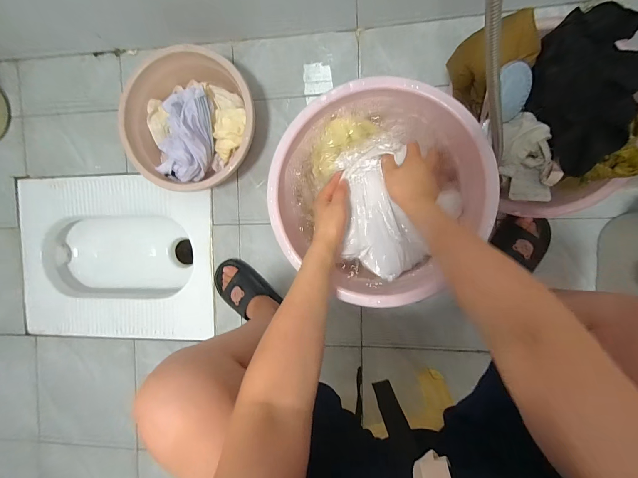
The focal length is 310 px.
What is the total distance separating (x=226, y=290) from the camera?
2.430 feet

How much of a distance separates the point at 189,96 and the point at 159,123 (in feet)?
0.50

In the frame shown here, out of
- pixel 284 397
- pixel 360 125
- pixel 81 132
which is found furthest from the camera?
pixel 81 132

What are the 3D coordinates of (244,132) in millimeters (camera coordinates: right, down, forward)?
(-160, -230, 669)

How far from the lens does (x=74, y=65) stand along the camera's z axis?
0.82m

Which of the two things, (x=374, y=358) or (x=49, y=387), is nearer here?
(x=374, y=358)

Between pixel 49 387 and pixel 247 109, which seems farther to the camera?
pixel 49 387

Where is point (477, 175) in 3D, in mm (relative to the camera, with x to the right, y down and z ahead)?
(222, -89, 433)

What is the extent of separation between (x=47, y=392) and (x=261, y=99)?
1.01 m

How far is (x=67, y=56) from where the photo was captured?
0.81m

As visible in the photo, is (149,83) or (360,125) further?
(149,83)

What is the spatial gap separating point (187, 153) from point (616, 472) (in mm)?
757

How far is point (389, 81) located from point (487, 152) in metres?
0.17

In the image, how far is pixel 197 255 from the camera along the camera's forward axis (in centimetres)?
80.4

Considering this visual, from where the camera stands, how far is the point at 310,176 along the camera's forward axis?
19.26 inches

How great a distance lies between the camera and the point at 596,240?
66.3 cm

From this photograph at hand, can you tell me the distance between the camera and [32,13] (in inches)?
30.05

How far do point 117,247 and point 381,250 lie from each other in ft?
3.00

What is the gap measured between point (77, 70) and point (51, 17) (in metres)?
0.12

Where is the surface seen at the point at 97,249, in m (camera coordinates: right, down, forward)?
(-0.699, 0.032, 0.979)

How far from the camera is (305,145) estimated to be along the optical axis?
0.47 metres

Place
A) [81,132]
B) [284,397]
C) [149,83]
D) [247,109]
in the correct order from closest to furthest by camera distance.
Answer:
1. [284,397]
2. [247,109]
3. [149,83]
4. [81,132]

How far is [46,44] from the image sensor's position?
2.636 ft
